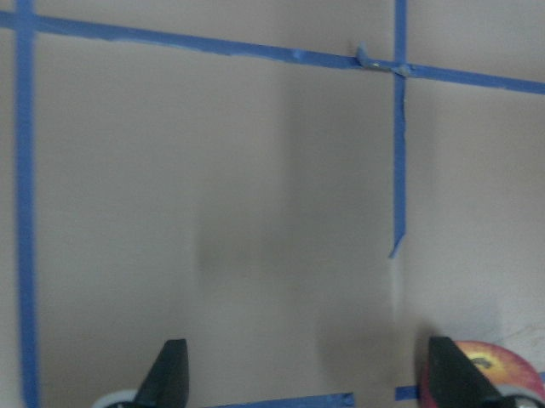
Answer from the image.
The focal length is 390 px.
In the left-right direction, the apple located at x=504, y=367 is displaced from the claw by 15.5 centimetres right.
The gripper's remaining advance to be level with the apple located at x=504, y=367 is 12.1 centimetres.
